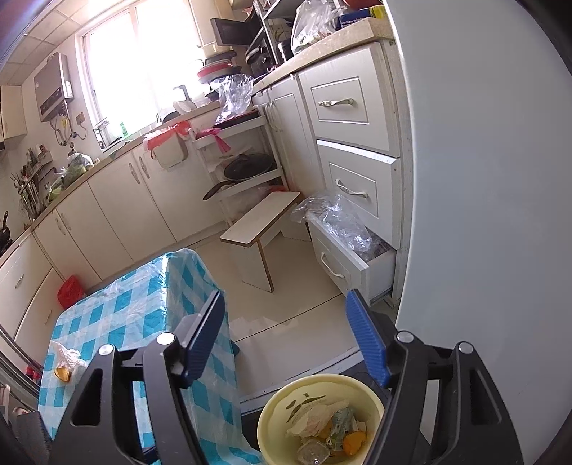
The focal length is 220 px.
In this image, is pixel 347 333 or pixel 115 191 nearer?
pixel 347 333

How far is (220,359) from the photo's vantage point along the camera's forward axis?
44.9 centimetres

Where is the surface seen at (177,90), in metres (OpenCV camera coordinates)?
(-0.806, -1.068, 1.257)

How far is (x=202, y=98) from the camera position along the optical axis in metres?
1.332

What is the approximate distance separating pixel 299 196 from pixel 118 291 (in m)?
0.776

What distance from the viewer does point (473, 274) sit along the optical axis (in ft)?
0.436

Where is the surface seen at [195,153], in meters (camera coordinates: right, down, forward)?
(-0.498, -0.441, 1.102)

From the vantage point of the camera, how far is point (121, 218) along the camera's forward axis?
1.098 m

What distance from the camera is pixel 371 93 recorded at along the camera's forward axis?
1.039 ft

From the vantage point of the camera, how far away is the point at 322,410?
37.1 centimetres

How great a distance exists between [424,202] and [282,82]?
67.7 cm

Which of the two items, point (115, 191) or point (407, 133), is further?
point (115, 191)

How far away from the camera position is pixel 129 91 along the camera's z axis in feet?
3.793

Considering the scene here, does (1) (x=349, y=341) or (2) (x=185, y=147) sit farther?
(2) (x=185, y=147)

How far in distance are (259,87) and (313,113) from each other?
44.6cm

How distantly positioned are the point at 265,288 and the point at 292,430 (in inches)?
22.85

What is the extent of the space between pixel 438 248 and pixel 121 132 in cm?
201.0

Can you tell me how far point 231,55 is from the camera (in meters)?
1.113

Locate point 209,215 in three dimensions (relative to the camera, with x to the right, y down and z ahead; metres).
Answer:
(-0.470, -0.109, 1.305)

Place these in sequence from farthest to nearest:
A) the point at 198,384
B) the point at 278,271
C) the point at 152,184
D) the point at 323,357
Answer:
1. the point at 152,184
2. the point at 278,271
3. the point at 323,357
4. the point at 198,384

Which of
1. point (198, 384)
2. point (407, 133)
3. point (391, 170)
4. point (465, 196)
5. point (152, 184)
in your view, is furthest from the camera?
point (152, 184)

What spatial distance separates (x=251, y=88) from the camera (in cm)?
80.6

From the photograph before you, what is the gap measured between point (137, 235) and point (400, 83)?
148.0 cm
